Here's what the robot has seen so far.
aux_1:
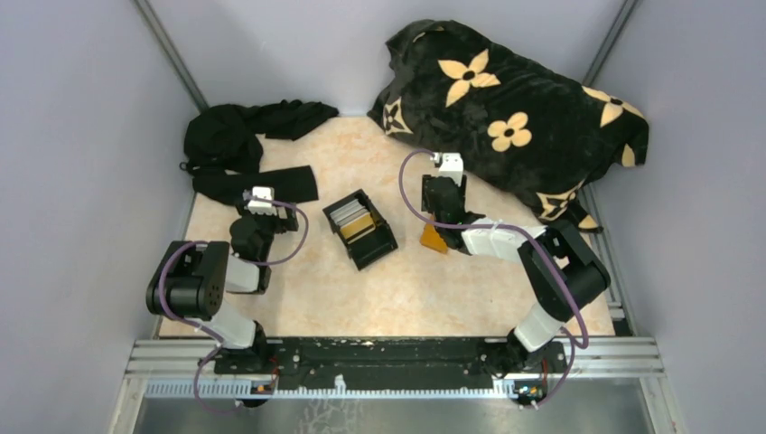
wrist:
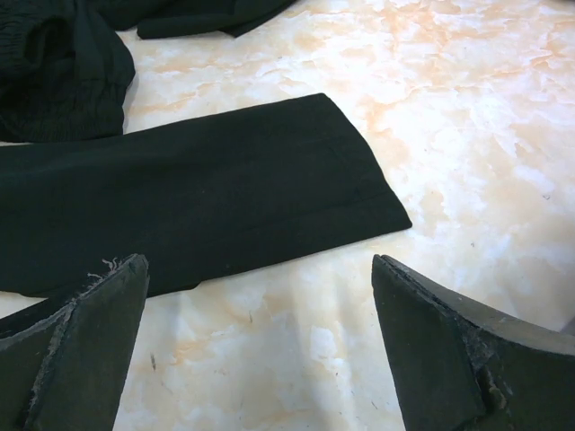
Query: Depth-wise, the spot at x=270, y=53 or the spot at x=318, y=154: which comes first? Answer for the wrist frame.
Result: the spot at x=318, y=154
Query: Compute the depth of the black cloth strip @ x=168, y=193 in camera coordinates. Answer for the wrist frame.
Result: around 9.4 inches
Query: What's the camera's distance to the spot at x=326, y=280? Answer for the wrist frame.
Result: around 8.8 inches
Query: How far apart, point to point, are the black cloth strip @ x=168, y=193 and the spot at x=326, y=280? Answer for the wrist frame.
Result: around 4.4 inches
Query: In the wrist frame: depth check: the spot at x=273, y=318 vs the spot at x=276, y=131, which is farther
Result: the spot at x=276, y=131
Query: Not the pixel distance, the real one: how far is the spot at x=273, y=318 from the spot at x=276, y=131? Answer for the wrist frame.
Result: around 5.1 inches
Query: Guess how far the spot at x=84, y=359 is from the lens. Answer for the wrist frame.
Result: around 3.7 inches
